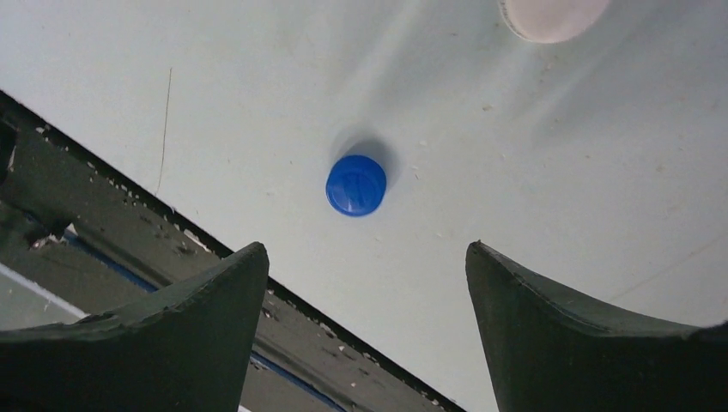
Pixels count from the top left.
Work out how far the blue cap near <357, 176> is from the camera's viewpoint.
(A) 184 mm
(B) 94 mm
(A)
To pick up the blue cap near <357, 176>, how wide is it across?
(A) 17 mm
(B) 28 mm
(B)
